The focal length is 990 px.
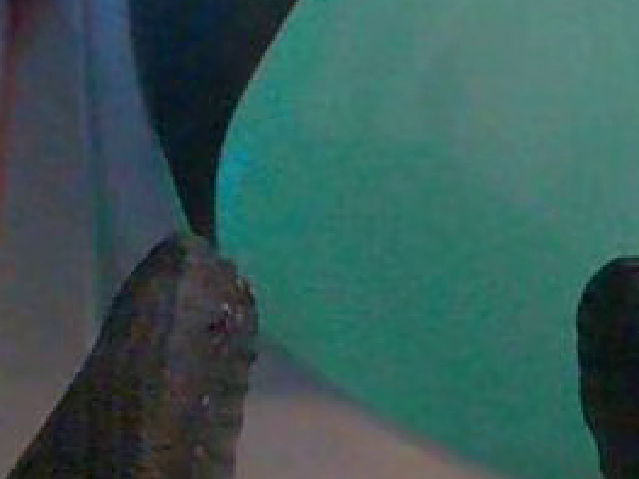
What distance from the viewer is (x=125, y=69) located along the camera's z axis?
0.826 feet

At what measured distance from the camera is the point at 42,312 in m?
0.173

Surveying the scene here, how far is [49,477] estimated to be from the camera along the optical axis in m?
0.066

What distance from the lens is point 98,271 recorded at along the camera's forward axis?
0.186 meters

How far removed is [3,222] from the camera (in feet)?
0.634

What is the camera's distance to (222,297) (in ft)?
0.298

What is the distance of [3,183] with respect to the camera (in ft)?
0.674
